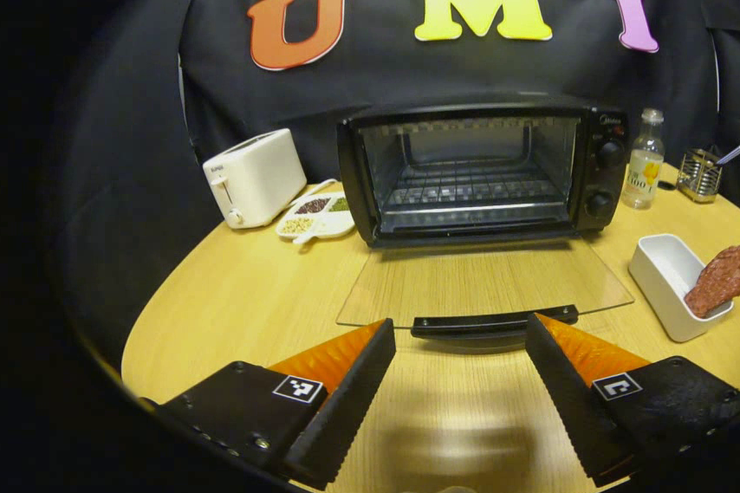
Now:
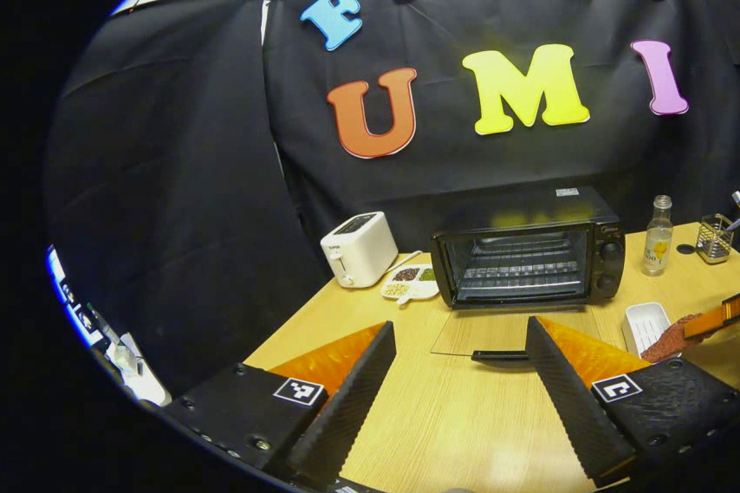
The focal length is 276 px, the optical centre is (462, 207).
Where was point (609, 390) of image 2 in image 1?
on the gripper
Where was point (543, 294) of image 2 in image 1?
[509, 222]
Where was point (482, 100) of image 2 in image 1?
[428, 6]
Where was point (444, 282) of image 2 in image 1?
[361, 205]
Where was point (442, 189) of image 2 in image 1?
[365, 105]
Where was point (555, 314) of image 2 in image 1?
[530, 256]
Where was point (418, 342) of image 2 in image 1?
[324, 299]
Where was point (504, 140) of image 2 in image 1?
[449, 49]
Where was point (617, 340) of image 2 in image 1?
[627, 289]
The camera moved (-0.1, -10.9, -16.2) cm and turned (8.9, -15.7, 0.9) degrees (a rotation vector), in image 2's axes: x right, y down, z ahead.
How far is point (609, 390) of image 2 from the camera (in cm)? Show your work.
In image 1: it moves with the camera, so can't triangulate
Estimated depth ≈ 6.0 cm
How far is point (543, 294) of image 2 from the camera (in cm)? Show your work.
In image 1: (509, 222)
Lens distortion: too large to triangulate
Estimated depth ≈ 45.4 cm
